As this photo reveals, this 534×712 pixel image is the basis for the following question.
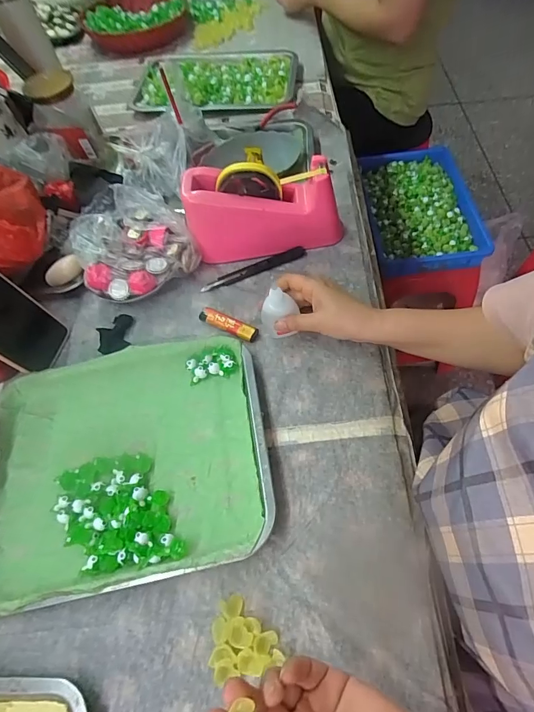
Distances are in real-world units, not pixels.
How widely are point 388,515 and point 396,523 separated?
10 mm

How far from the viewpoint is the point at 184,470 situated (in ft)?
1.41

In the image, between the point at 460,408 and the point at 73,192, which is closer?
the point at 460,408

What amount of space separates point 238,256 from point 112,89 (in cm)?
54.4

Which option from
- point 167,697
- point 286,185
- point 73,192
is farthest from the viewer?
point 73,192

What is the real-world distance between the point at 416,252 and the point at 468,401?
46.0 cm

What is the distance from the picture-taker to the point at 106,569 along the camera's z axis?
37.8 centimetres

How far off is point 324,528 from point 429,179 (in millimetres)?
848

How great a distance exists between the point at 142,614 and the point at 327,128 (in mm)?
701

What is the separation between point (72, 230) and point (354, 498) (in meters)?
0.48

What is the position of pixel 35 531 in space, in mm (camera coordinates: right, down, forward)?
(-231, 177, 420)

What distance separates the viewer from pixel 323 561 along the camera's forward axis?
0.36 meters

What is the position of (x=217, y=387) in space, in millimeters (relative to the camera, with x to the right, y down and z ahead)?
(-56, 37, 468)

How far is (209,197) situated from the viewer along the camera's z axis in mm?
485

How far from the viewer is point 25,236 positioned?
0.52 meters

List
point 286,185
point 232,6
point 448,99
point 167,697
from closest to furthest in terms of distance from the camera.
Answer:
point 167,697
point 286,185
point 232,6
point 448,99

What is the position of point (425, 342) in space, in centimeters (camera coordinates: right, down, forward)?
(17.1, -1.4, 40.9)

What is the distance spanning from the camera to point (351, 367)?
454 mm

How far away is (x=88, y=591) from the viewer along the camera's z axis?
36.6 centimetres

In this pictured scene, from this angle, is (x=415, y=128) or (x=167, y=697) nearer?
(x=167, y=697)

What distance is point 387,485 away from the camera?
1.262ft

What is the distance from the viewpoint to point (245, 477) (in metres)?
0.41

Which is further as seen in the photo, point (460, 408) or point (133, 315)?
point (133, 315)
